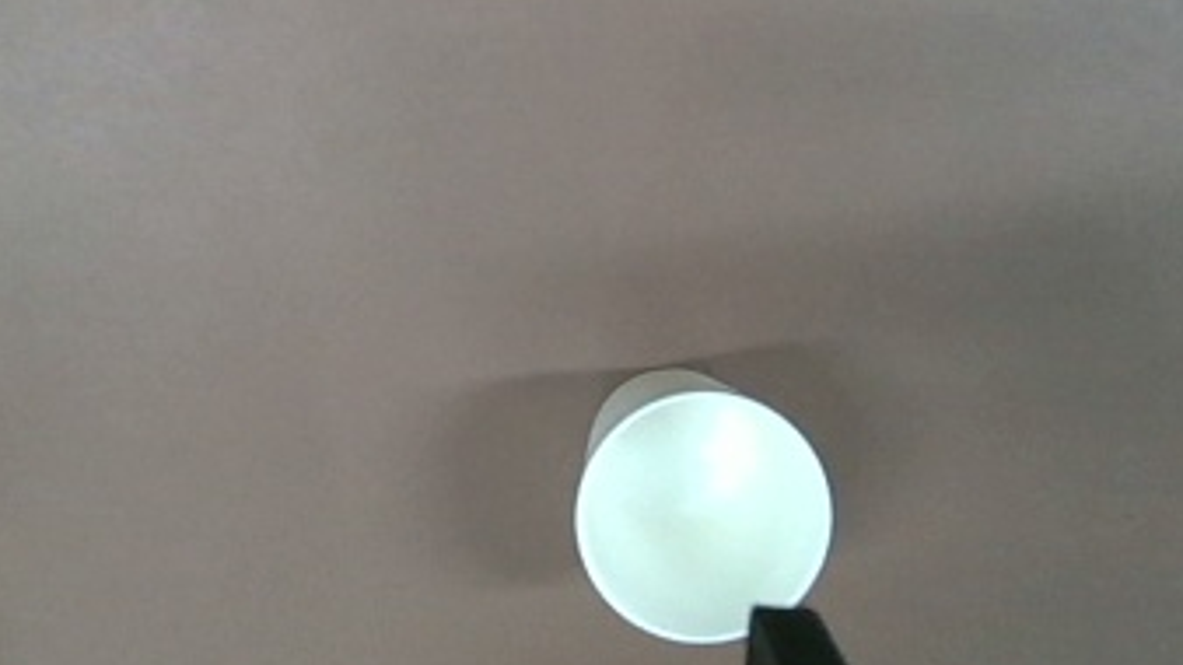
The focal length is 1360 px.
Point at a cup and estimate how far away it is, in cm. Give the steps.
Position in the image: (750, 533)
Edges: (641, 627), (754, 402)
Apparent size = sqrt((754 - 641)**2 + (627 - 402)**2) = 252 px
Physical size ~ 7.9 cm
Depth = focal length * physical size / apparent size = 1360 * 7.9 / 252 = 42.6 cm
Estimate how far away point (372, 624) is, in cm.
50.1
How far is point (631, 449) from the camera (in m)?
0.47
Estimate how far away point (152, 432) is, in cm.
50.1
